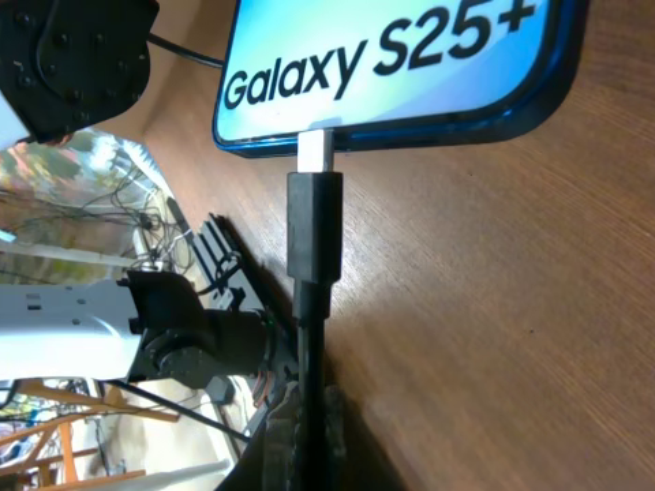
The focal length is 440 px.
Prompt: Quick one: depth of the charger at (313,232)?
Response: about 0.096 metres

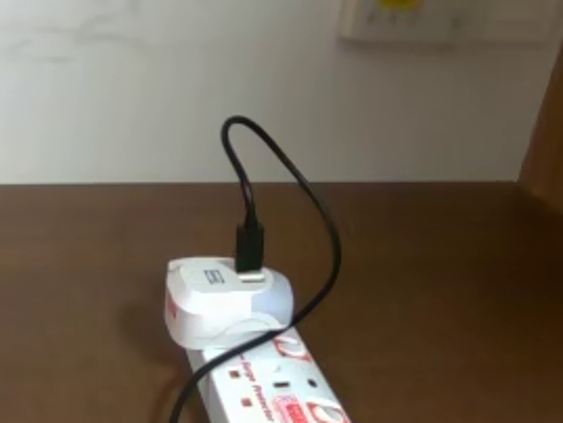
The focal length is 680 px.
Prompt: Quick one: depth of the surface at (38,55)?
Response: about 0.548 metres

